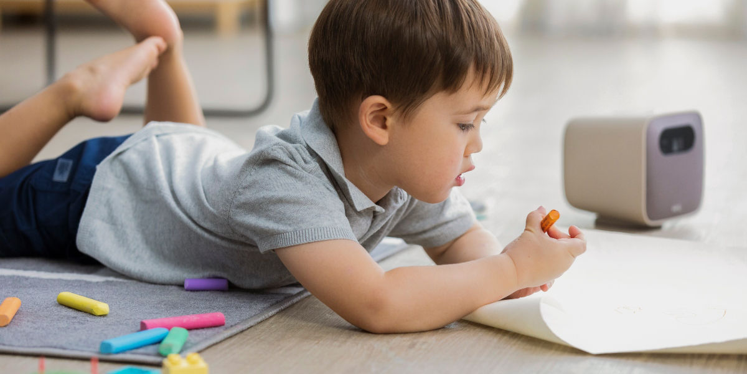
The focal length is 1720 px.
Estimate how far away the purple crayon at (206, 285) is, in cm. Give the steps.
Opposite edges: (183, 284), (229, 284)
Real span ≈ 4.2 cm
Span in the image = 229 - 183 = 46 px
Distance from the camera = focal length · real span / span in the image = 1720 · 4.2 / 46 = 157.0 cm
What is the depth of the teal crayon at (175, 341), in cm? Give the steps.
Opposite edges: (184, 328), (163, 356)
Real span ≈ 2.8 cm
Span in the image = √((184 - 163)² + (356 - 328)²) = 35 px
Distance from the camera = focal length · real span / span in the image = 1720 · 2.8 / 35 = 137.6 cm
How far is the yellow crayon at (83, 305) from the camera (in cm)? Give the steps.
Opposite edges: (57, 295), (109, 312)
Real span ≈ 4.7 cm
Span in the image = √((109 - 57)² + (312 - 295)²) = 55 px
Distance from the camera = focal length · real span / span in the image = 1720 · 4.7 / 55 = 147.0 cm
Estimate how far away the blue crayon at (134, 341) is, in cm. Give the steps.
Opposite edges: (99, 350), (168, 332)
Real span ≈ 5.7 cm
Span in the image = √((168 - 99)² + (350 - 332)²) = 71 px
Distance from the camera = focal length · real span / span in the image = 1720 · 5.7 / 71 = 138.1 cm
